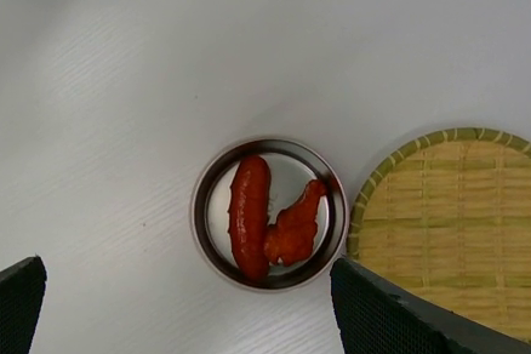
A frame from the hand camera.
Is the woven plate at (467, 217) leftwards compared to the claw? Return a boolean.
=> false
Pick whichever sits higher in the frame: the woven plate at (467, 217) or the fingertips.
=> the woven plate at (467, 217)
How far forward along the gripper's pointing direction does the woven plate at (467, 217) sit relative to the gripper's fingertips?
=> about 14.4 centimetres
